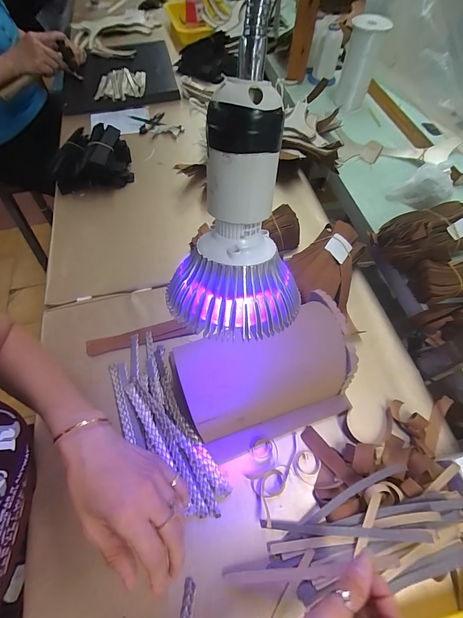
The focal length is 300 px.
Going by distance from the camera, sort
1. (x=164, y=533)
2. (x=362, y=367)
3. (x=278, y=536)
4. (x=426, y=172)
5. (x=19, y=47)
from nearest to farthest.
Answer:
(x=164, y=533) < (x=278, y=536) < (x=362, y=367) < (x=426, y=172) < (x=19, y=47)

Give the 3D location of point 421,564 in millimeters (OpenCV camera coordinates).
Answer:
(196, 263, 314)

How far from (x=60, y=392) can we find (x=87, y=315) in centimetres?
18.9

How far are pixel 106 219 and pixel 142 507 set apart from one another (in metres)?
0.53

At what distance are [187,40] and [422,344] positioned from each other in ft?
3.05

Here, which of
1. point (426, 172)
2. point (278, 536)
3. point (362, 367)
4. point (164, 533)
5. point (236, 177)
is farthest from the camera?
point (426, 172)

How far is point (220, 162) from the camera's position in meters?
0.15

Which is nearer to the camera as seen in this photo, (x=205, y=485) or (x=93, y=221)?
(x=205, y=485)

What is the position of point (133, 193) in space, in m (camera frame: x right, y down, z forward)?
(-0.206, -0.242, 0.635)

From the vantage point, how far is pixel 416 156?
0.59 metres

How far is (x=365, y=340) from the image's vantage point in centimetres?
45.7

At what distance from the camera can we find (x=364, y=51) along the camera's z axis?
0.58 m

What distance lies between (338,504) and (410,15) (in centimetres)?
83.7

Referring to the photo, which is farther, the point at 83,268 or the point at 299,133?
the point at 299,133

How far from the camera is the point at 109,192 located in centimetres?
62.9

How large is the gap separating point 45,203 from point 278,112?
1.38 m

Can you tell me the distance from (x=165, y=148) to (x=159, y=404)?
56.5 centimetres

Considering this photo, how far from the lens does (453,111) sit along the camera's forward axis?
2.005 ft

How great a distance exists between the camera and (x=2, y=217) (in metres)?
1.24

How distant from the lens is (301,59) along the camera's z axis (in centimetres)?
69.0

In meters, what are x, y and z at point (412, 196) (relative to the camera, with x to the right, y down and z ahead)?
(0.323, -0.200, 0.542)

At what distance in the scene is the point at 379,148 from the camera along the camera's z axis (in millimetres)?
619

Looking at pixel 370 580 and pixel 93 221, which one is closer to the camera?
pixel 370 580
